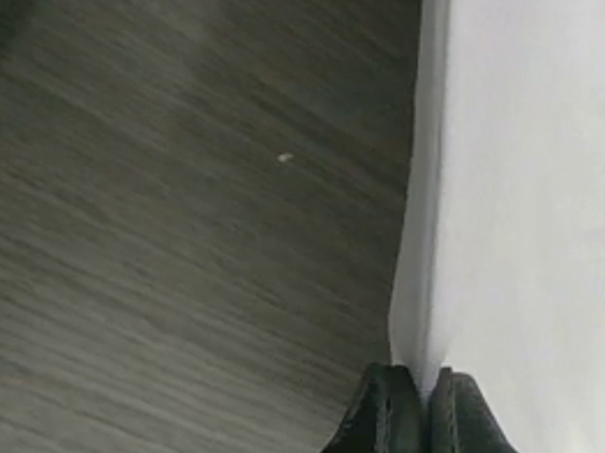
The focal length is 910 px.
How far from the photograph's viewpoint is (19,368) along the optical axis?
9.63 inches

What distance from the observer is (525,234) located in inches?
10.87

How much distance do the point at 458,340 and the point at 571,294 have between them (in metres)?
0.043

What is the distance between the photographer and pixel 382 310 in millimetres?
272

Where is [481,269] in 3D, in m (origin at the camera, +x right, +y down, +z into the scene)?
(0.055, 0.013, 0.274)

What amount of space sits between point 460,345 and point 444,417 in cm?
16.5

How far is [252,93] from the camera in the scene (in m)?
0.248

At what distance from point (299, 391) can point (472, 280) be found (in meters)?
0.062

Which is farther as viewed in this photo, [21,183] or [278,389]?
[278,389]

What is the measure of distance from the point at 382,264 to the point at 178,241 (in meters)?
0.059

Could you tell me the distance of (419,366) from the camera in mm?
140

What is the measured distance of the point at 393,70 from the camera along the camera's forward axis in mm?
258

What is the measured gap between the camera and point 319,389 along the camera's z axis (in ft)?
0.889

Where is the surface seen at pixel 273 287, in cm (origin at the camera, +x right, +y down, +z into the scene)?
(-0.7, 1.8, 26.1)

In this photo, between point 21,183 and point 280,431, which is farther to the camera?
point 280,431

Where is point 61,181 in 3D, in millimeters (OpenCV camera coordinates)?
(-59, -11, 239)

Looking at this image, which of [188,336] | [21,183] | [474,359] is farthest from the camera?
[474,359]

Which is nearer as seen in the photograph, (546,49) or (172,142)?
(172,142)

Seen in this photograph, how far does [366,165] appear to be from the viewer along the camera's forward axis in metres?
0.261

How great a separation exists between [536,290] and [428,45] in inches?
3.33

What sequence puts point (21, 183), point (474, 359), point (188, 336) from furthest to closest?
point (474, 359)
point (188, 336)
point (21, 183)

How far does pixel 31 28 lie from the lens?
22.9 cm

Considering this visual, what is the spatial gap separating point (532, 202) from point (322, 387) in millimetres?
85
